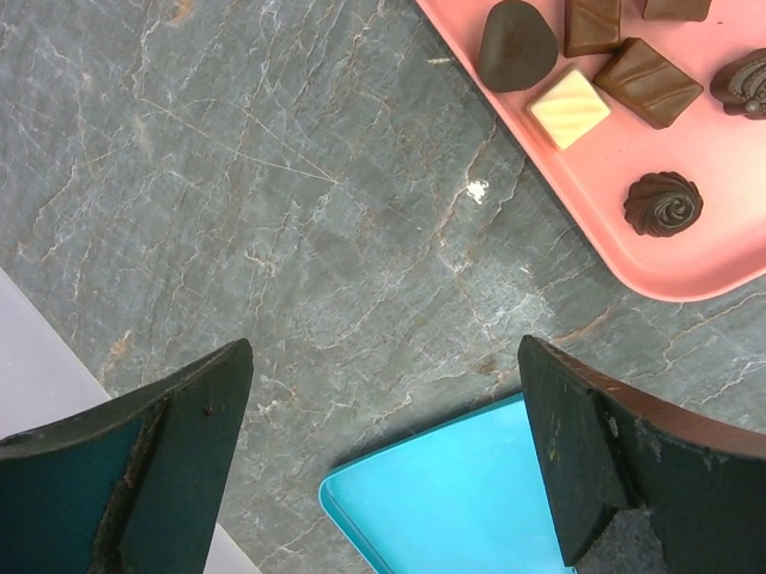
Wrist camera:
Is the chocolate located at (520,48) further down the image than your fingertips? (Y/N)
N.
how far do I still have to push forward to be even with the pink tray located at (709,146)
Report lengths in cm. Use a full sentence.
In the gripper's forward direction, the gap from the tips to the pink tray located at (709,146) measures 8.8 cm.
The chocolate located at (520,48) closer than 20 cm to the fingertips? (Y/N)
Y
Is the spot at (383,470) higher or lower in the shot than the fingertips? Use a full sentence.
The spot at (383,470) is lower in the shot.
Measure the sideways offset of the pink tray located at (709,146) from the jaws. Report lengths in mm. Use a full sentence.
With respect to the gripper tips, the lateral displacement of the pink tray located at (709,146) is 135 mm right.
